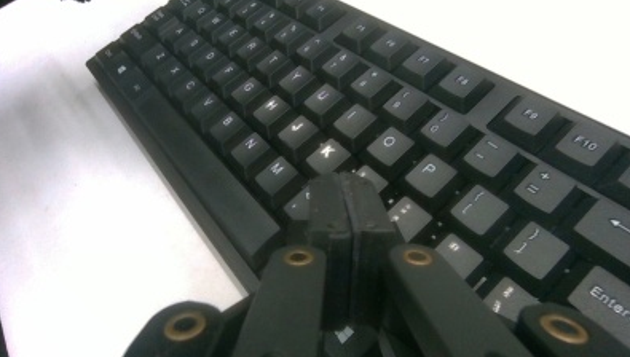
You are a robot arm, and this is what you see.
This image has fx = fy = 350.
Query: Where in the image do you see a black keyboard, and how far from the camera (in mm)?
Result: 369,88, 147 mm
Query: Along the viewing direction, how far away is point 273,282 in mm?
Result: 62
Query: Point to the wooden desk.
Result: not in view
